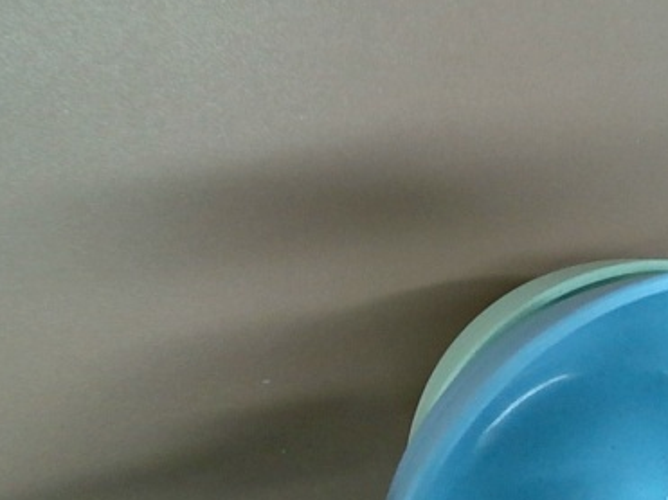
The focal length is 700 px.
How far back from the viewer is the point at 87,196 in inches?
8.20

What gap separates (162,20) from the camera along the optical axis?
201 millimetres

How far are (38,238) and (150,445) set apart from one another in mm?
71

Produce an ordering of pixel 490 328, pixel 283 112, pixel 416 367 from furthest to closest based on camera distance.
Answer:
pixel 416 367
pixel 283 112
pixel 490 328

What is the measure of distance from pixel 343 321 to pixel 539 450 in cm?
7.3

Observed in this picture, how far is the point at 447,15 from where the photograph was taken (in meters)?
0.21

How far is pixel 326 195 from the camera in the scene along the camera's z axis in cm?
21.4

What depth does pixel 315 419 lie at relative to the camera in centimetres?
22.9

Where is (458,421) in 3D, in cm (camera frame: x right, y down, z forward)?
(2.3, 3.1, 12.4)

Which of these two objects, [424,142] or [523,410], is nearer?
[523,410]

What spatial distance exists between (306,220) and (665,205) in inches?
4.73

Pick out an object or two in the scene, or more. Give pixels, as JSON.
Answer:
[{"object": "green bowl", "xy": [550, 295]}]

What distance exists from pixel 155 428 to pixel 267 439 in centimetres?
3.5

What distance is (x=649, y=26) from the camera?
0.21 meters

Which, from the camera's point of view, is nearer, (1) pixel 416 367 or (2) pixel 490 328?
(2) pixel 490 328

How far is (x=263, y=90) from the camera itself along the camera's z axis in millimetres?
207

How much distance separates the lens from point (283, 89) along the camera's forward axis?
0.21 m

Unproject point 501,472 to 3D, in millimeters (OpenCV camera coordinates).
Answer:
(46, 61, 185)
